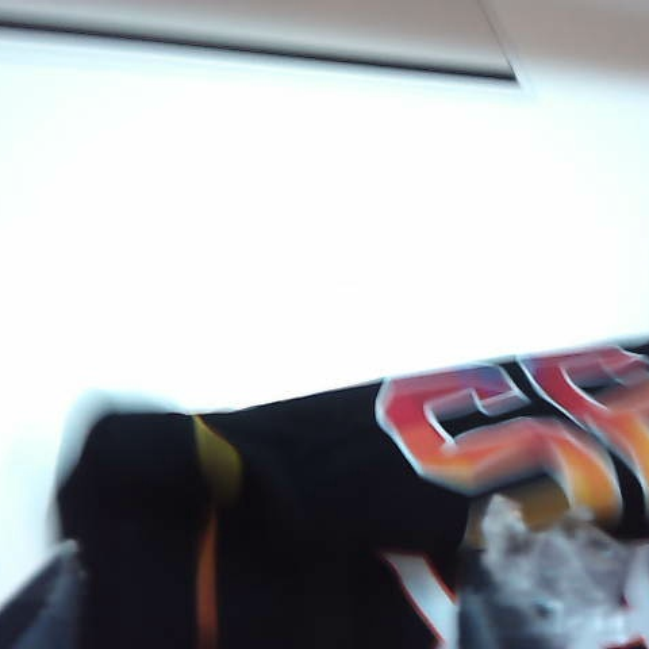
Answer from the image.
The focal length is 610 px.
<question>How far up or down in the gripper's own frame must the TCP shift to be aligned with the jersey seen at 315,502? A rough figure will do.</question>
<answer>Down: 4 in.</answer>
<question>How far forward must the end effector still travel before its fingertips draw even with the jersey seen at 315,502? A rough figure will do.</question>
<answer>Approximately 4 in.</answer>
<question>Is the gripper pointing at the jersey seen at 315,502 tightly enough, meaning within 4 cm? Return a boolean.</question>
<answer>False</answer>
